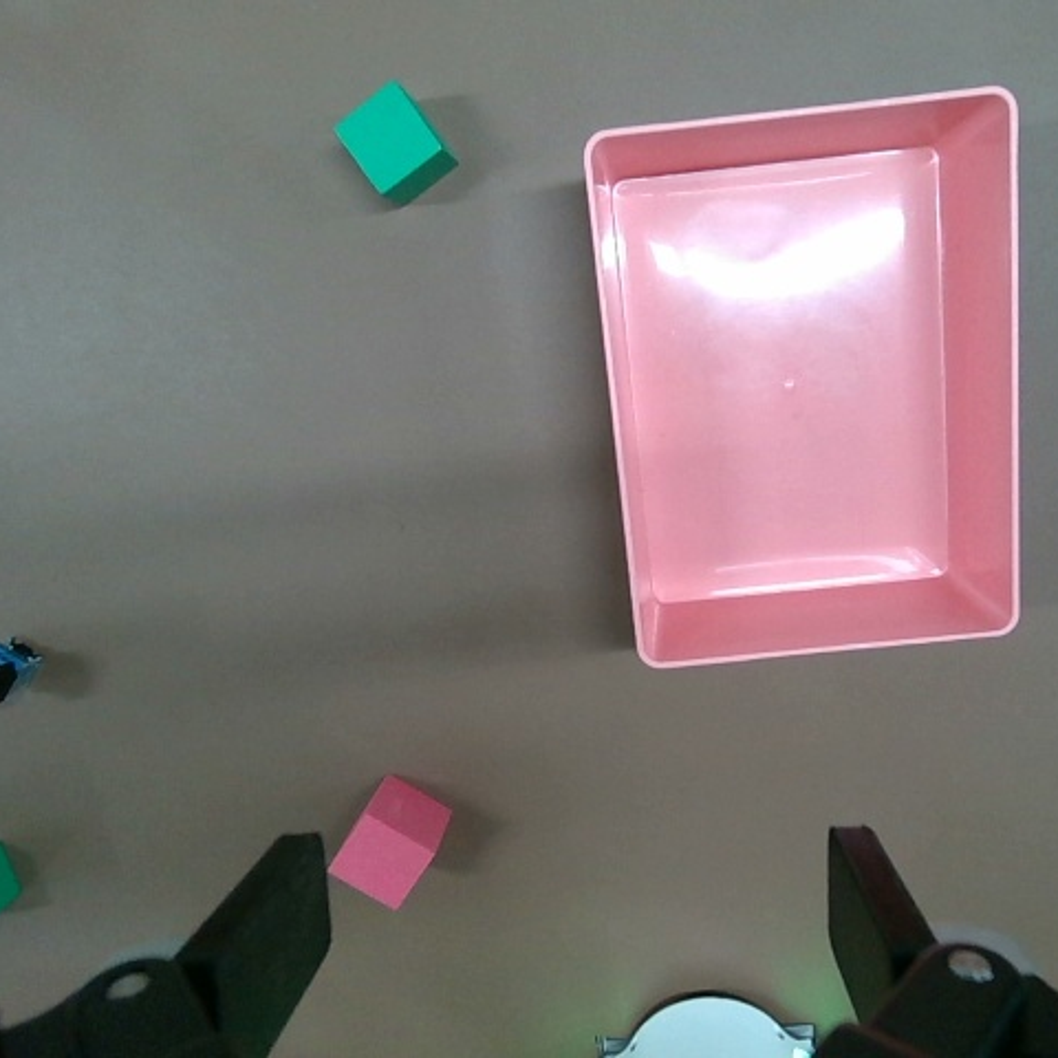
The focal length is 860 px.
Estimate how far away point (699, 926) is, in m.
0.705
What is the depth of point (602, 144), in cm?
48.0
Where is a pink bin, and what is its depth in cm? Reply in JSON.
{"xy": [810, 265], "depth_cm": 57.9}
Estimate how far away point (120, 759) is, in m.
0.676
